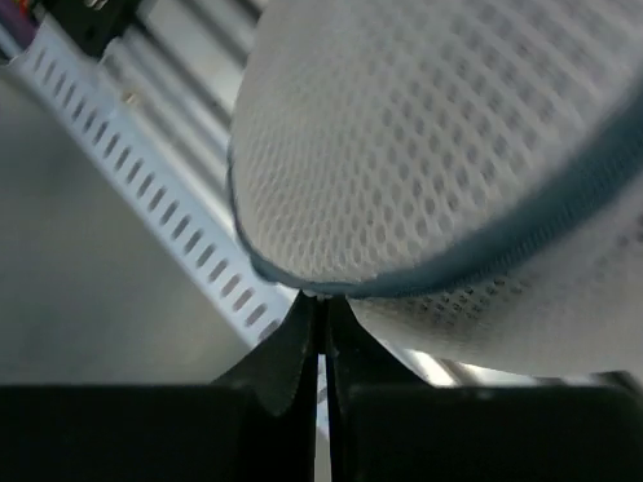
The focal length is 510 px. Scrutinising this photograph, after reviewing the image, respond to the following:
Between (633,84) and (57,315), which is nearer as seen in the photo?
(633,84)

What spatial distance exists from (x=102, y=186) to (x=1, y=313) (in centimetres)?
16.0

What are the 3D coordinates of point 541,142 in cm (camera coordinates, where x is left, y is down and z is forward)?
(-3.2, -1.4, 7.1)

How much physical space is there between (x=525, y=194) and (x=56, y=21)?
30.2cm

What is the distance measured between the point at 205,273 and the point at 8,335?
206 mm

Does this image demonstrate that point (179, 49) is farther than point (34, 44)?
No

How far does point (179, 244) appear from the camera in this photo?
29.1 cm

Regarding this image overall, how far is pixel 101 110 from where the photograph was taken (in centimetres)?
29.4

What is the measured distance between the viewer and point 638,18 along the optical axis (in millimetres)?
63

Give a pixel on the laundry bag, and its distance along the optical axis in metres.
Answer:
(498, 104), 0.076 metres

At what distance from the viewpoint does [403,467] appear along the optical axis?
31 millimetres

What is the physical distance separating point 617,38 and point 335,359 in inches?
2.54

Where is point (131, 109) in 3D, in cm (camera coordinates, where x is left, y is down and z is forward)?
(10.8, -7.5, 28.4)

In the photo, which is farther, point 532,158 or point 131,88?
point 131,88

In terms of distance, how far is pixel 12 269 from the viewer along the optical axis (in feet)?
1.206

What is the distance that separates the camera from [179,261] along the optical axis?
11.56 inches

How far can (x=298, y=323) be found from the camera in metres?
0.109

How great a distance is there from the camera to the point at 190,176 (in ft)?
0.910
